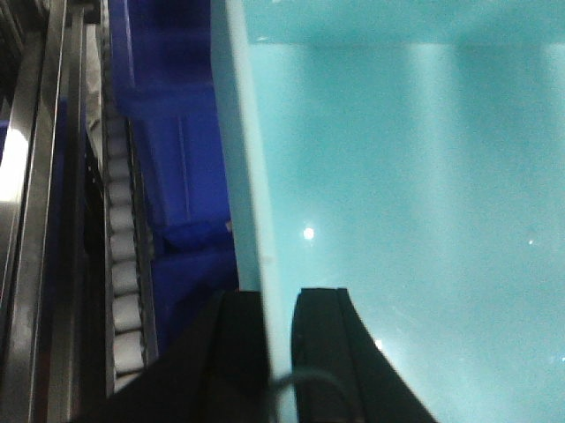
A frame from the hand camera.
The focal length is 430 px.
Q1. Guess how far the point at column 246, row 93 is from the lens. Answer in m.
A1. About 0.122 meters.

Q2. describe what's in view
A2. A close view down into a teal bin with black gripper fingers at the bottom, and dark blue bins beside a white roller track and metal rails on the left.

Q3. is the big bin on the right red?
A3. No, it's teal.

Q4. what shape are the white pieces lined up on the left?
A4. short, rounded cylinders

